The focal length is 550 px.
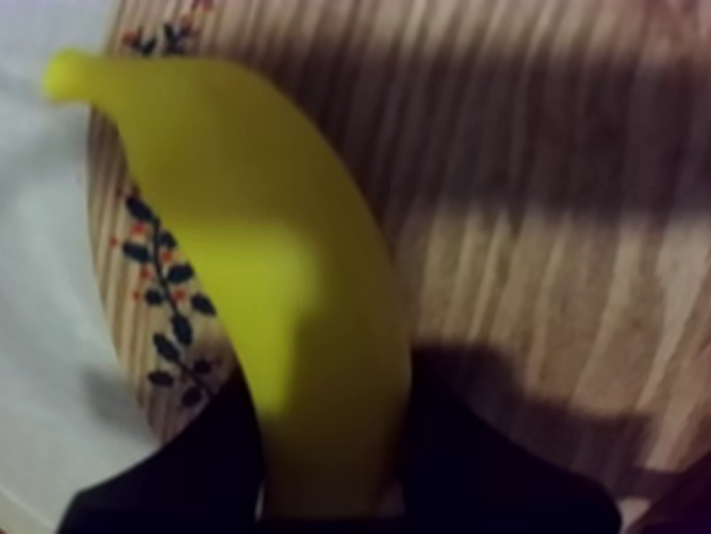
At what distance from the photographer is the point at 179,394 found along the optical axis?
0.15 meters

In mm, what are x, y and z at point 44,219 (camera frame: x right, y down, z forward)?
(-96, -15, 151)

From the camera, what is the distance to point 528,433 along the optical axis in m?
0.15

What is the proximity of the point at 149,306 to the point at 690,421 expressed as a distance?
0.522 ft

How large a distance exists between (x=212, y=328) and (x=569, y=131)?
103 millimetres

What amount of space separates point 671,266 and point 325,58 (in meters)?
0.10

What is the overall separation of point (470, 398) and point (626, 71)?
0.09m

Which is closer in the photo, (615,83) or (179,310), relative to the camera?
(615,83)

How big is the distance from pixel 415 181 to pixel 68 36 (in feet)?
0.35

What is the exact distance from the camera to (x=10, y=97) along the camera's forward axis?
0.14 meters

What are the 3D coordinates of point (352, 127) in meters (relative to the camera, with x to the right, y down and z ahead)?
(0.000, -0.033, 0.127)

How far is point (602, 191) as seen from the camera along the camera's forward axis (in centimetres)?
12.4

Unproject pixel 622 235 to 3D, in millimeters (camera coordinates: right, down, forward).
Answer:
(67, -8, 127)

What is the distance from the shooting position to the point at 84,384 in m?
0.17

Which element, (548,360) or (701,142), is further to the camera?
(548,360)

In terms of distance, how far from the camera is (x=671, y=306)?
0.13 m

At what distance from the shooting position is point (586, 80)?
0.381 feet

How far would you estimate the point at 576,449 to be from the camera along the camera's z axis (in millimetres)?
146

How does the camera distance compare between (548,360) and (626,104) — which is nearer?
(626,104)

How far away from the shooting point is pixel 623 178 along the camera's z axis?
0.12 meters

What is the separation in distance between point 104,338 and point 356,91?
10.8 cm
